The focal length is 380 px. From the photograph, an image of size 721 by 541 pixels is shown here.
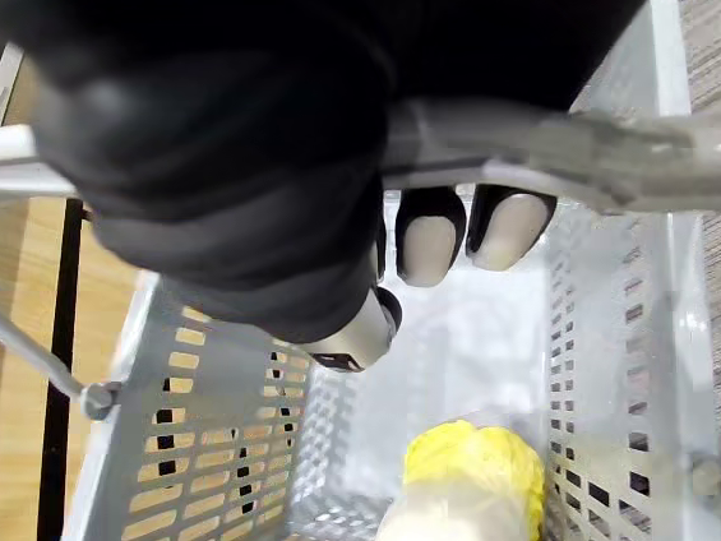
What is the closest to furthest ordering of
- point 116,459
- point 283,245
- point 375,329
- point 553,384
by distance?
point 283,245, point 375,329, point 116,459, point 553,384

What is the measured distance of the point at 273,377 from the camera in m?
0.315

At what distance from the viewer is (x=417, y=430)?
326mm

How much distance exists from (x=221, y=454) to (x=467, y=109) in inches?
10.46

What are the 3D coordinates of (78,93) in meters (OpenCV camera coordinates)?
(-0.031, -0.019, 0.042)

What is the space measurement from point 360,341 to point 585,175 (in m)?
0.057

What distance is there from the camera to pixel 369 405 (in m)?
0.344

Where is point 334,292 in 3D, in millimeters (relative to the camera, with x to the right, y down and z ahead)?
(-5, 4, 72)

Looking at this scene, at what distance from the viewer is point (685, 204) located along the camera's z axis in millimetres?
66

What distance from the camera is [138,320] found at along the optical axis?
0.656ft

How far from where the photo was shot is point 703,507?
0.374 feet

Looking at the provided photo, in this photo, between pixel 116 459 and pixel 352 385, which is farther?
pixel 352 385

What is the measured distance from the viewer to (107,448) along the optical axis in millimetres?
179

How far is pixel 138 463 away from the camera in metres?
0.194

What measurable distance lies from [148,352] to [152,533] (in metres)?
0.100

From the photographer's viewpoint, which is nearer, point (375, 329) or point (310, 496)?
point (375, 329)

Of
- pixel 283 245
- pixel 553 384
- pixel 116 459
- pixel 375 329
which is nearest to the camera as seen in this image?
pixel 283 245

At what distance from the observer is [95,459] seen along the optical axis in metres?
0.180

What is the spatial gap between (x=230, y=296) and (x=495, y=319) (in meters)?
0.305

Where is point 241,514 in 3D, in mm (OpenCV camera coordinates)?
(-86, 178, 273)

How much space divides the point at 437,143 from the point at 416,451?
0.245 meters

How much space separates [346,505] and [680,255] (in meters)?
0.306
